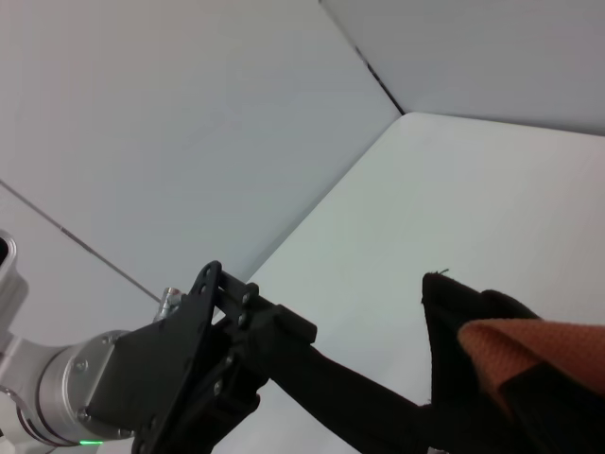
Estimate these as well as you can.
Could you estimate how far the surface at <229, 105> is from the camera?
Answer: about 26.9 in
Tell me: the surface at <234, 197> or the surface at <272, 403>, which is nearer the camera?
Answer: the surface at <272, 403>
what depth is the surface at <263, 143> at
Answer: about 28.1 in
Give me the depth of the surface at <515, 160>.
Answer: about 21.9 in
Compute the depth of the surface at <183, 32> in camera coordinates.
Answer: about 25.1 in
